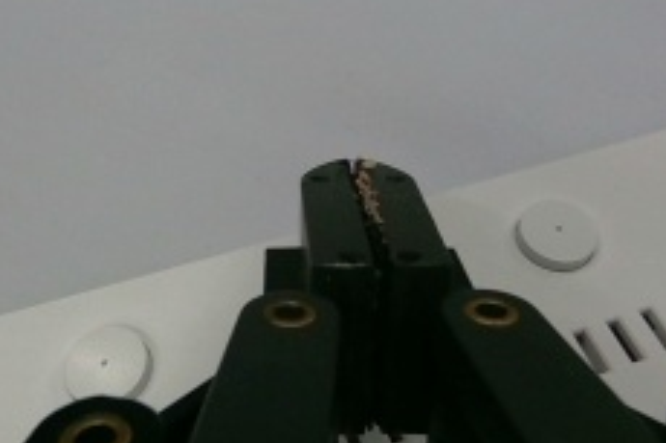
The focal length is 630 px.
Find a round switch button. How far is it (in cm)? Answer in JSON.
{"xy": [554, 233], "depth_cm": 11.6}
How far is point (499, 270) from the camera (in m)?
0.114
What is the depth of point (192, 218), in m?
0.163
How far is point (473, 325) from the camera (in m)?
0.069
